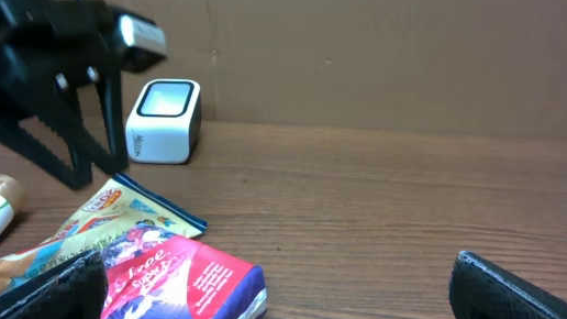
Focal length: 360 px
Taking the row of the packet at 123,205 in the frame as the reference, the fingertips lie below it.
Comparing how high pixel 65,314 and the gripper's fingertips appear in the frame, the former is lower.
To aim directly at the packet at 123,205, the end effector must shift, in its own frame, down.
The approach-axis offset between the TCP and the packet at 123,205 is 22.3 cm.
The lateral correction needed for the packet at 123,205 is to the left.
